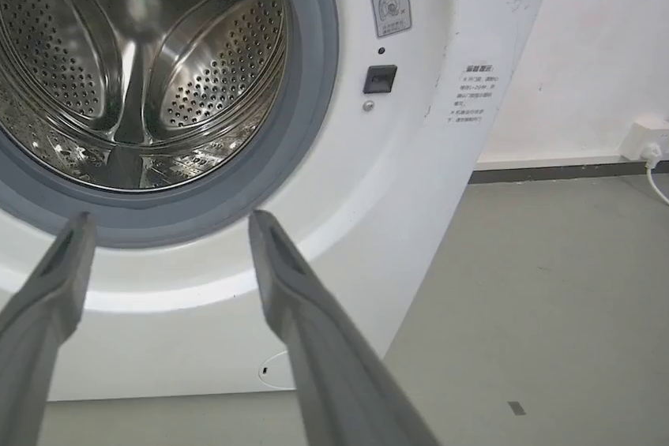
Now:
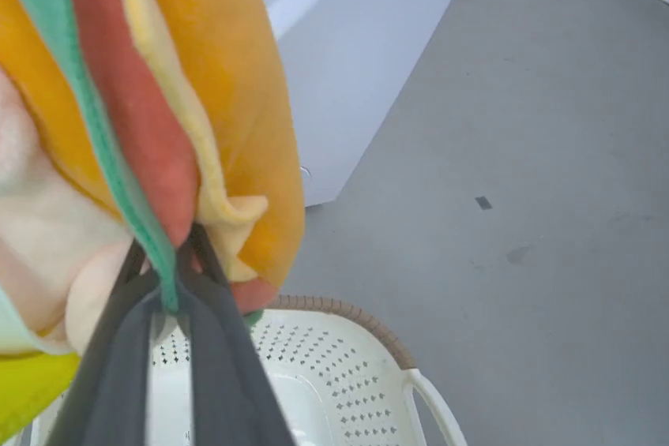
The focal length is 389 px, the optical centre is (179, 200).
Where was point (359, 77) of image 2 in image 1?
[374, 290]
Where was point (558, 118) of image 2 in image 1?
[593, 330]
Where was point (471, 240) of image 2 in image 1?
[505, 444]
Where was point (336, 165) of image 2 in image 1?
hidden
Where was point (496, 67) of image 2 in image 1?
[530, 274]
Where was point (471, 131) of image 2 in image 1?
[505, 334]
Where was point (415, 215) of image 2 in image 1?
[448, 411]
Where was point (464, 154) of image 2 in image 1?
[498, 355]
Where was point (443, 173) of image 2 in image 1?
[477, 372]
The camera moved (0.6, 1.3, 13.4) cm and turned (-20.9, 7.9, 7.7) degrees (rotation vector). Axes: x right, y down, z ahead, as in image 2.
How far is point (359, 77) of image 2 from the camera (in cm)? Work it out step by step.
Same point in image 1: (374, 290)
Lens distortion: small
With the camera's turn undone = (374, 290) rotated by (20.9, -7.9, -7.7) degrees = (310, 124)
Parallax in x = 310 - 359 = -49 px
Pixels from centre = 310 - 179 = 131 px
Depth = (focal length × move right - pixels from centre × move ahead) / parallax = (389 × 0.6 - 131 × 13.4) / (-49) = (233.4 - 1755.4) / (-49) = -1522 / (-49) = 31.1 cm
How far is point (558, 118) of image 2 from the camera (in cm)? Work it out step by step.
Same point in image 1: (593, 330)
Lens distortion: too large to triangulate
Depth by eye ≈ 59.9 cm
